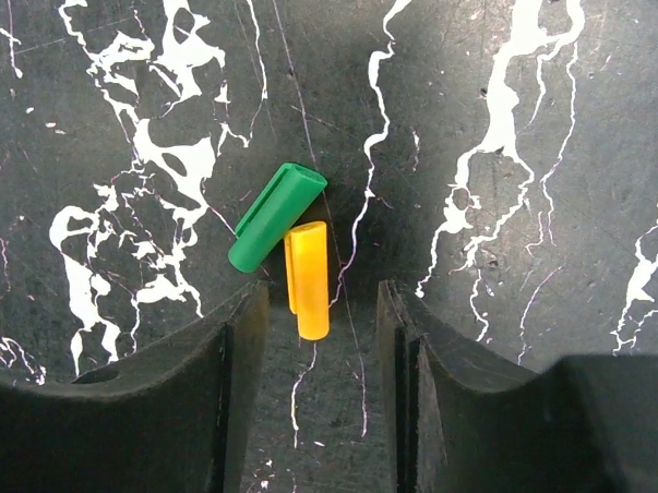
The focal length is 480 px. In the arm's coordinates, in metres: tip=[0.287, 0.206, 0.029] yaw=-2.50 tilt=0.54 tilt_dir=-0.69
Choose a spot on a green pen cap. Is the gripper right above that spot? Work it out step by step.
Green pen cap: at (297, 184)
Going straight down, the gripper lands at: (326, 278)
Offset right in the picture ~ -0.007 m
Offset up in the picture ~ 0.032 m
Picture right, in the arm's axes = (cos(yaw), sin(yaw)) = (cos(-2.50), sin(-2.50)) = (-0.801, -0.598)
Picture up, in the arm's axes = (-sin(yaw), cos(yaw)) = (0.598, -0.801)
Move = offset right * picture right + offset up * picture up = -0.007 * (-0.801, -0.598) + 0.032 * (0.598, -0.801) = (0.025, -0.021) m
Goal = tip + move = (0.287, 0.206) + (0.025, -0.021) = (0.312, 0.185) m
Length of the move = sqrt(0.025**2 + (-0.021)**2) = 0.033 m
Lined up (within 0.02 m)? 0.033 >= 0.02, so no
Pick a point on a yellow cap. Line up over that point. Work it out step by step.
Yellow cap: at (307, 237)
Going straight down, the gripper lands at: (326, 278)
Offset right in the picture ~ -0.006 m
Offset up in the picture ~ 0.014 m
Picture right, in the arm's axes = (cos(yaw), sin(yaw)) = (cos(-2.50), sin(-2.50)) = (-0.801, -0.598)
Picture up, in the arm's axes = (-sin(yaw), cos(yaw)) = (0.598, -0.801)
Move = offset right * picture right + offset up * picture up = -0.006 * (-0.801, -0.598) + 0.014 * (0.598, -0.801) = (0.013, -0.008) m
Goal = tip + move = (0.287, 0.206) + (0.013, -0.008) = (0.300, 0.198) m
Length of the move = sqrt(0.013**2 + (-0.008)**2) = 0.015 m
Lined up to begin with (within 0.02 m)? 0.015 < 0.02, so yes
